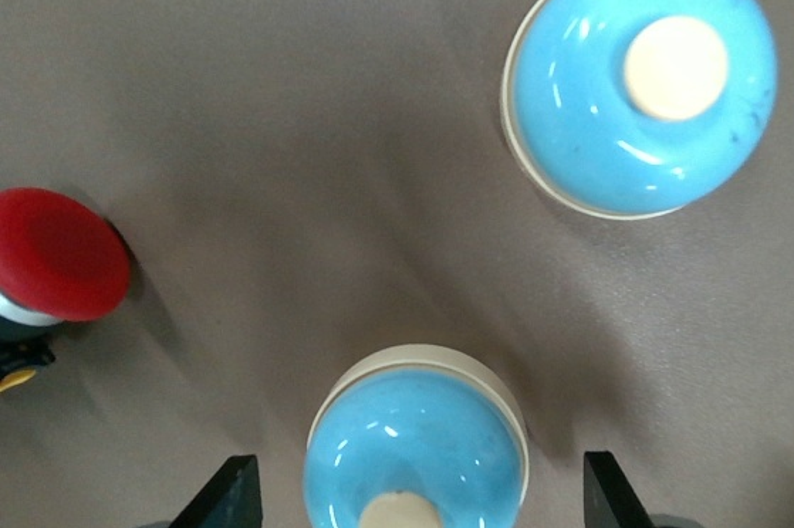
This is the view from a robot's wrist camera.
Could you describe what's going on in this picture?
Two glossy light blue domed objects with cream knobs and rims sit on a plain grey-brown surface, one at the upper right and one at the bottom. A red rounded object with white and dark parts below it is partly cut off at the left edge. Two dark gripper fingers poke in from the bottom, on either side of the lower blue object.
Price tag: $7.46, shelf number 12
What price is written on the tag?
$7.46
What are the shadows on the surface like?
They are mostly soft and blurry, spreading across the middle of the surface.
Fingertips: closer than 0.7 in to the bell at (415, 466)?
No
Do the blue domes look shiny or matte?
They look shiny, with small bright white reflections on their smooth surfaces.
